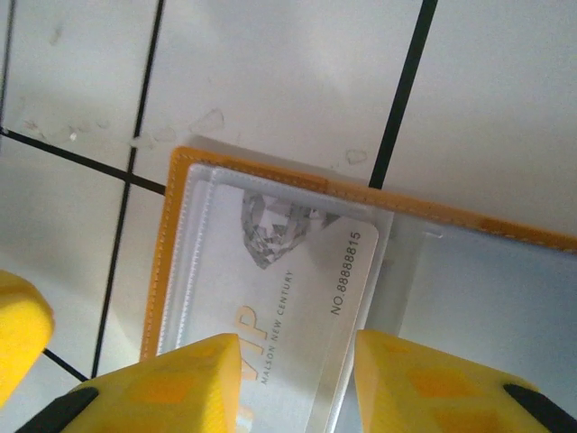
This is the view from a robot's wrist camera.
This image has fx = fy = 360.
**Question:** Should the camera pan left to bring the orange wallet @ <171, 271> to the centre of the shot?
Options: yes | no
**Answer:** yes

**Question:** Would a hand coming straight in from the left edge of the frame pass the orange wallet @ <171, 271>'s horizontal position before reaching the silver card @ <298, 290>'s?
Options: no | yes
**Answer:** yes

